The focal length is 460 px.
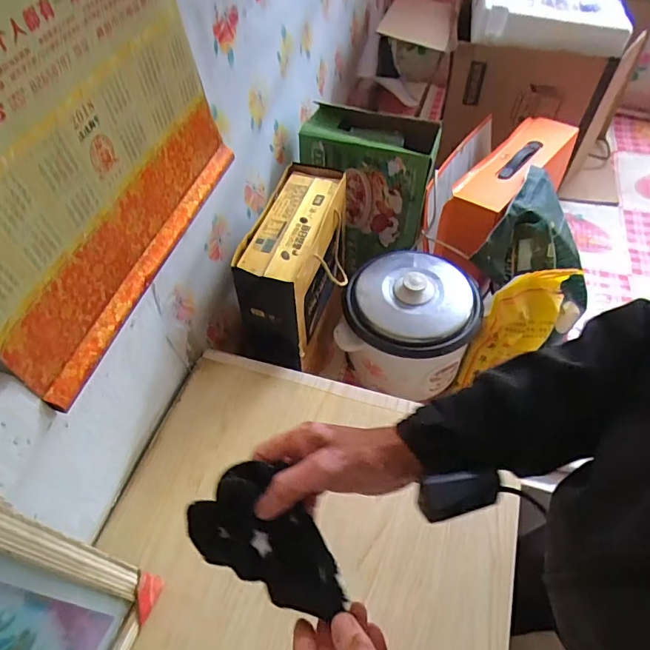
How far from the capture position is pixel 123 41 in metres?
0.447

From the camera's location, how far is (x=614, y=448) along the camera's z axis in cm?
31.6

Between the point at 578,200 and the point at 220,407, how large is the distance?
3.868ft

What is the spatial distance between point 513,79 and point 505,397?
0.983 meters

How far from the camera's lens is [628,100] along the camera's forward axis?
4.894ft

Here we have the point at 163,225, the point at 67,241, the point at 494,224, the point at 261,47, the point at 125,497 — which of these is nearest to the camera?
the point at 67,241

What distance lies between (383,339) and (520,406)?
1.450 ft

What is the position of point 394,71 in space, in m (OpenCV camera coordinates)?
(0.286, -1.036, 1.890)

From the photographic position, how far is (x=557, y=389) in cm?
37.2

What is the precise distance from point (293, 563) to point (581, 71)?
1210 mm

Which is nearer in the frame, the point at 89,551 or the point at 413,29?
the point at 89,551

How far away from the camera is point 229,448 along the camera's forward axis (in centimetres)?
73.4

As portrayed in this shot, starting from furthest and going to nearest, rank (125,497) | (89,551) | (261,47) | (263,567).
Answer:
(261,47) → (125,497) → (89,551) → (263,567)

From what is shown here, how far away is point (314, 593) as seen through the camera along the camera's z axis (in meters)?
0.381

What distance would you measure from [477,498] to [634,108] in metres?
1.666

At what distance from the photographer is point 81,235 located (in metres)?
0.452

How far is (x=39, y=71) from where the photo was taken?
37.2 cm

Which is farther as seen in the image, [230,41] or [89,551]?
[230,41]

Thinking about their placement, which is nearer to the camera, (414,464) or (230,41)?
(414,464)

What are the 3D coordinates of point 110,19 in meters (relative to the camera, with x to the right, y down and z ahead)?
(-0.197, -0.281, 0.426)

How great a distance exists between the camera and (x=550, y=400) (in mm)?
369

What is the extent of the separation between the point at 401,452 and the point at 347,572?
32.2cm

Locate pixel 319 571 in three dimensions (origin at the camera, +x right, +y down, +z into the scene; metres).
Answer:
(-0.005, 0.208, 0.392)
